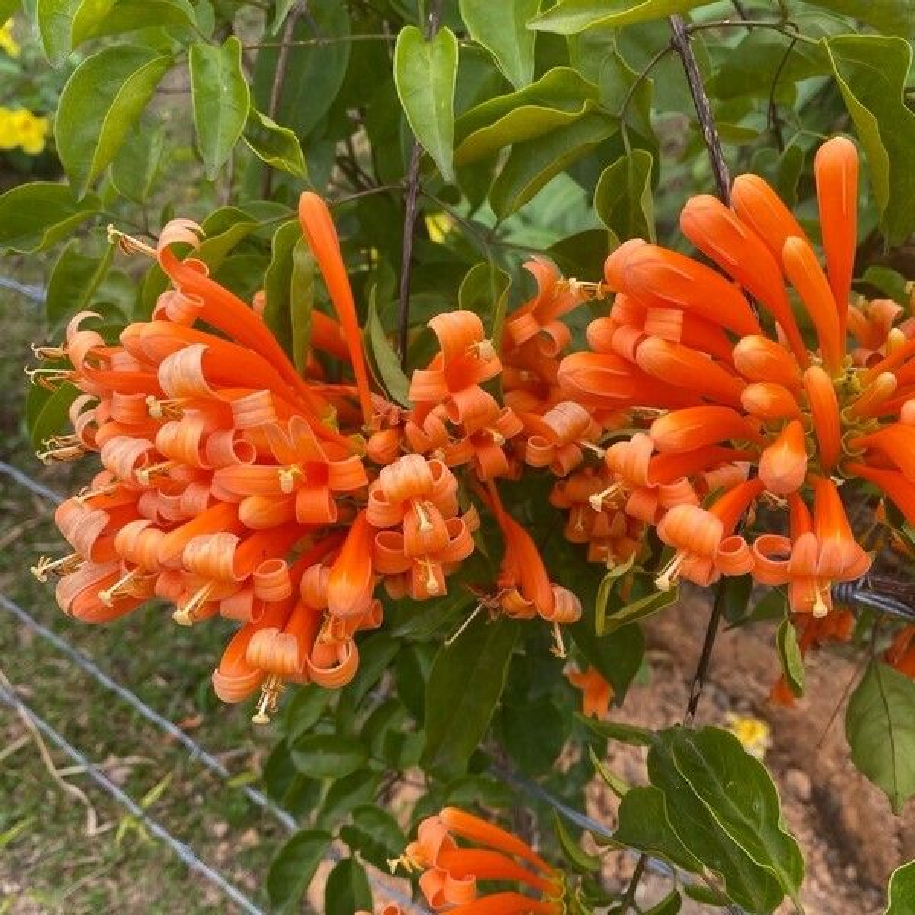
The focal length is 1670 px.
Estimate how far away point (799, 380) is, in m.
0.42
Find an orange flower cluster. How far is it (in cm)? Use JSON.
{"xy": [479, 866], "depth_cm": 50.2}
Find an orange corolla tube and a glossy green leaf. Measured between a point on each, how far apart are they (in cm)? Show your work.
Orange corolla tube: at (336, 285), depth ~ 44.1 cm
Glossy green leaf: at (738, 799), depth ~ 44.0 cm
Difference in the image plane ~ 17.3 cm
Depth difference = 44.1 - 44.0 = 0.1 cm
Straight-line distance = sqrt(difference in the image plane**2 + depth difference**2) = sqrt(17.3**2 + 0.1**2) = 17.3 cm
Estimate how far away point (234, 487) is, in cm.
41.5
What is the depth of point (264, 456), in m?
0.43
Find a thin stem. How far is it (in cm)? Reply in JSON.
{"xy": [702, 107], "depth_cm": 46.0}
